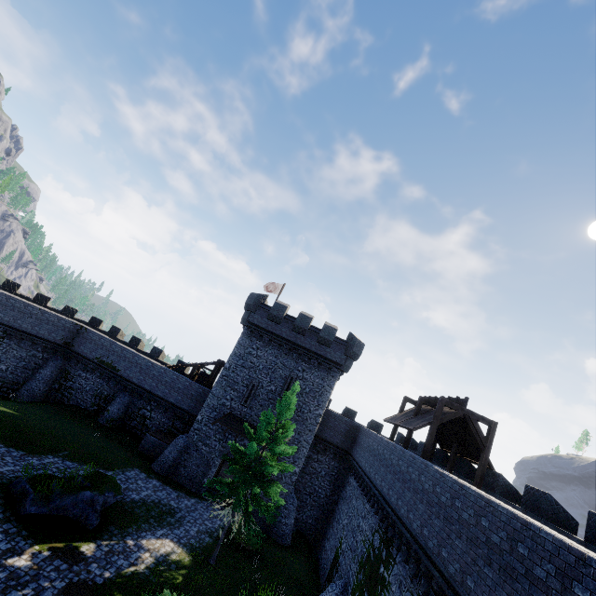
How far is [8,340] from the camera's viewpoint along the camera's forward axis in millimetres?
28719

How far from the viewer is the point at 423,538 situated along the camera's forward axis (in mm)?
10758

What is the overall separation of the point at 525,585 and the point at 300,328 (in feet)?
71.0

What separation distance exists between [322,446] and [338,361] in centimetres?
832

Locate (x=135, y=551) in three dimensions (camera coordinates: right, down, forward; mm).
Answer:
(-8090, 12634, 14836)

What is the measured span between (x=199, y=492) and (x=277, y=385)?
10.3 m

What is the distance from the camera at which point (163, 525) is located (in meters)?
18.1

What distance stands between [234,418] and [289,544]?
10.3 m

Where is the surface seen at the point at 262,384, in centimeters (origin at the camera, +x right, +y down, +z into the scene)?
(-322, 774, 2678)

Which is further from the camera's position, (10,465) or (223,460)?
(223,460)

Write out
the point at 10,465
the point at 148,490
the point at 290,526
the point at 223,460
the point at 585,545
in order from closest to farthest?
the point at 585,545, the point at 10,465, the point at 148,490, the point at 290,526, the point at 223,460

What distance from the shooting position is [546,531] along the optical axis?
6.55m

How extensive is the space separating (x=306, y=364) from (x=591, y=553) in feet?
72.4

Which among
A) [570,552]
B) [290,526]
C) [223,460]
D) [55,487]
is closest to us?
[570,552]

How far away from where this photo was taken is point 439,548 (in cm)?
971

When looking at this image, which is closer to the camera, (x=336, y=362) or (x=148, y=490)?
(x=148, y=490)

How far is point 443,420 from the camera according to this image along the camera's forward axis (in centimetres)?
1585

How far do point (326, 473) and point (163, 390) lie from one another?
57.6ft

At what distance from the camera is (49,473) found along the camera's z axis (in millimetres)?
17266

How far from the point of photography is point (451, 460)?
17922 mm

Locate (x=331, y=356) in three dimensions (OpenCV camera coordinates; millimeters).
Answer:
(3073, 5261, 26938)

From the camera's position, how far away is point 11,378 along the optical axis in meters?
29.0

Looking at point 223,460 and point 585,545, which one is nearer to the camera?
point 585,545
